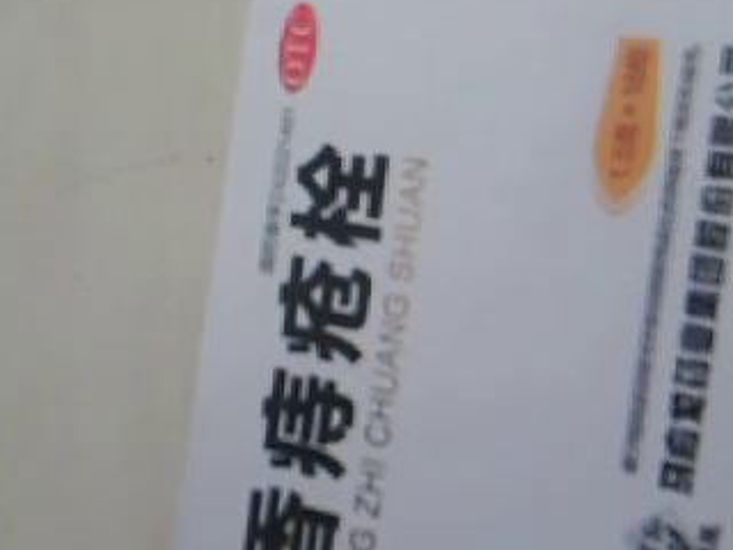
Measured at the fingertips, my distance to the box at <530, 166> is 1.4 in.
